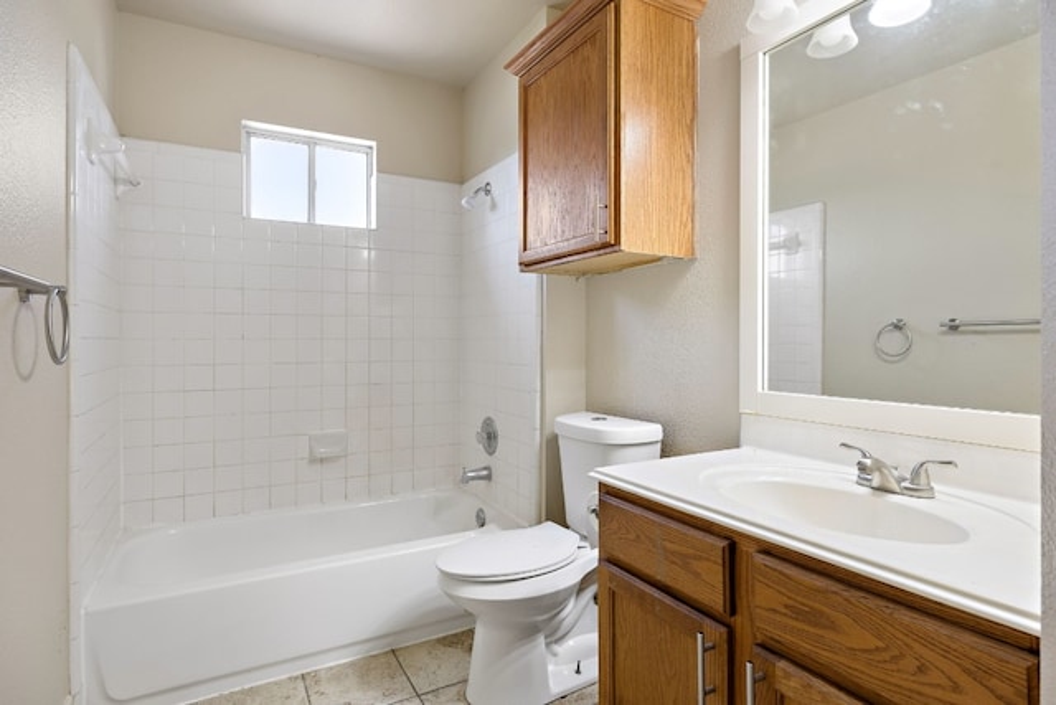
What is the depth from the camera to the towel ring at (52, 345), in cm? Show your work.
Edge pixels: (56, 287), (59, 365)
True span parallel to the image plane ≈ 18.2 cm
Apparent span = √((59 − 56)² + (365 − 287)²) = 78 px
Focal length ≈ 530 px
Depth = focal length × true span ÷ apparent span = 530 × 18.2 ÷ 78 = 123.7 cm
